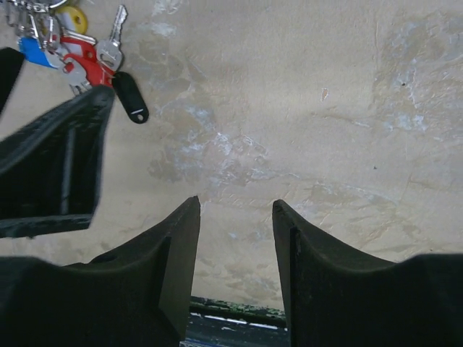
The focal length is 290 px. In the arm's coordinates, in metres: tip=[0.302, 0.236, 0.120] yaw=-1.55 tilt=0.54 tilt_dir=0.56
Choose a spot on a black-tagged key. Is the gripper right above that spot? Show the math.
Black-tagged key: at (124, 84)
Going straight down, the gripper lands at: (272, 144)
Gap right in the image ≈ -0.132 m
Gap up in the image ≈ 0.047 m
Image right, in the arm's axes = (cos(yaw), sin(yaw)) = (cos(-1.55), sin(-1.55)) = (0.021, -1.000)
Image up, in the arm's axes = (-sin(yaw), cos(yaw)) = (1.000, 0.021)
Move = gap right × image right + gap up × image up = -0.132 × (0.021, -1.000) + 0.047 × (1.000, 0.021) = (0.044, 0.133) m
Goal = tip + move = (0.302, 0.236) + (0.044, 0.133) = (0.346, 0.369) m
Distance to move = √(0.044² + 0.133²) = 0.140 m
Lined up (within 0.02 m)? 0.140 ≥ 0.02, so no
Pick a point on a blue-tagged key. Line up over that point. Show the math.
Blue-tagged key: at (30, 48)
Going straight down, the gripper lands at: (272, 144)
Gap right in the image ≈ -0.225 m
Gap up in the image ≈ 0.077 m
Image right, in the arm's axes = (cos(yaw), sin(yaw)) = (cos(-1.55), sin(-1.55)) = (0.021, -1.000)
Image up, in the arm's axes = (-sin(yaw), cos(yaw)) = (1.000, 0.021)
Move = gap right × image right + gap up × image up = -0.225 × (0.021, -1.000) + 0.077 × (1.000, 0.021) = (0.072, 0.227) m
Goal = tip + move = (0.302, 0.236) + (0.072, 0.227) = (0.374, 0.463) m
Distance to move = √(0.072² + 0.227²) = 0.238 m
Lined up before the move (within 0.02 m)? 0.238 ≥ 0.02, so no
